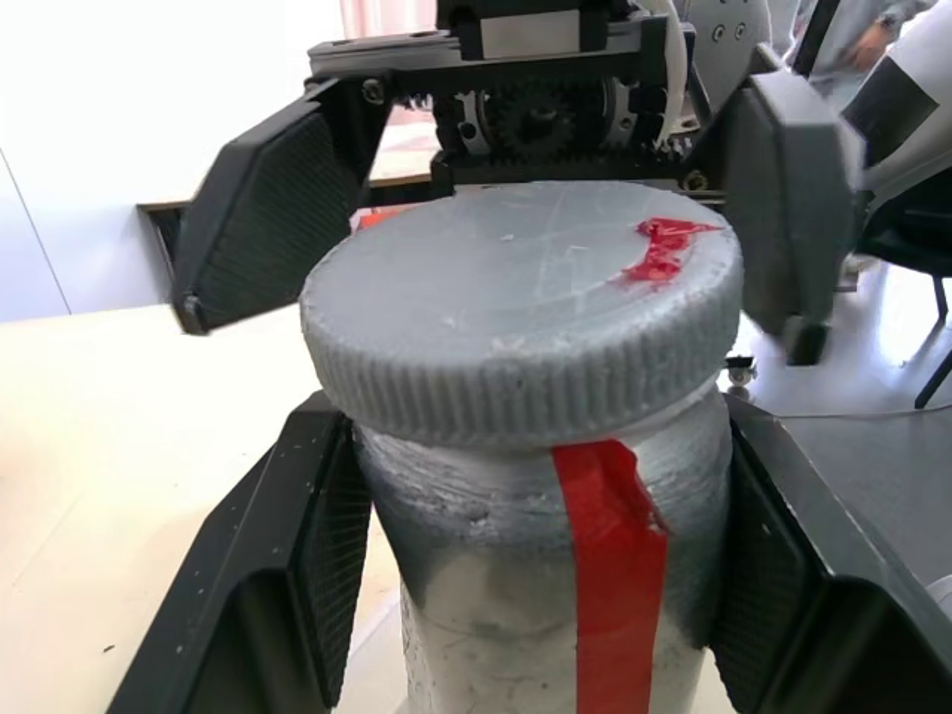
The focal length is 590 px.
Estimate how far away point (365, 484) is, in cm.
8.2
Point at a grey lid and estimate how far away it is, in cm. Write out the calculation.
Location: (435, 289)
Endpoints: (307, 340), (739, 292)
Size in pixels = sqrt((739 - 307)^2 + (340 - 292)^2) = 435 px
True size ≈ 4.6 cm
Depth = focal length * true size / size in pixels = 590 * 4.6 / 435 = 6.2 cm
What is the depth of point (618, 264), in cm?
6.4
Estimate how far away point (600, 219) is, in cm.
7.3
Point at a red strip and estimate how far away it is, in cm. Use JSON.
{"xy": [619, 536], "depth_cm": 6.0}
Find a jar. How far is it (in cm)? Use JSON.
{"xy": [589, 435], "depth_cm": 5.7}
